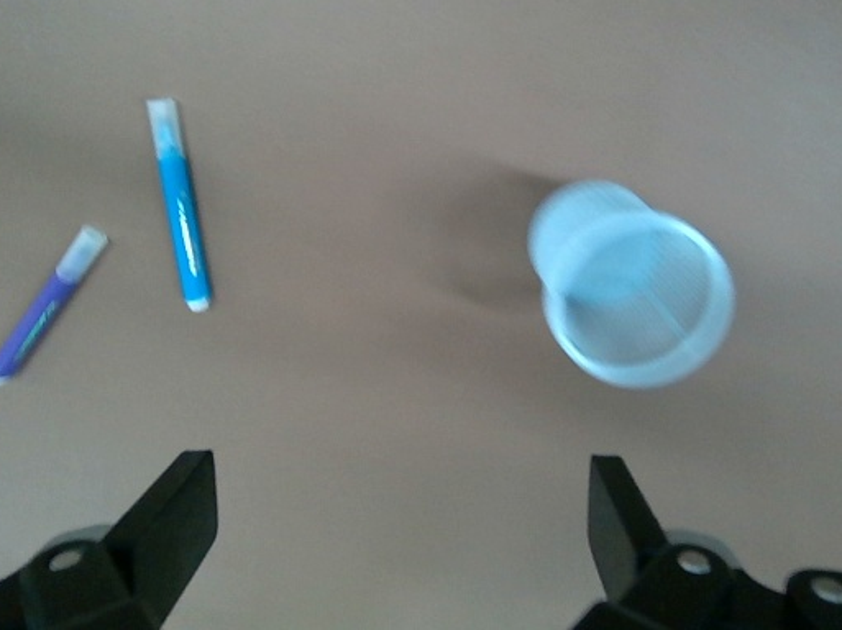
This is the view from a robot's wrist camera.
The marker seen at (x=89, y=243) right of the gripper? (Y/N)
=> N.
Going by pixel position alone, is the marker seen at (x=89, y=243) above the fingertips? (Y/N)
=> Y.
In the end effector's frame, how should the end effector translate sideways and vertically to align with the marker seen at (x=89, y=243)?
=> Move the gripper 8.6 inches left and 1.1 inches up.
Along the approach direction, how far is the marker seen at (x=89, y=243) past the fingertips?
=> Roughly 9.6 inches ahead of the tips.
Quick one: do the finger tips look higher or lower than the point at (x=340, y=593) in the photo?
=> The finger tips are higher in the photo.
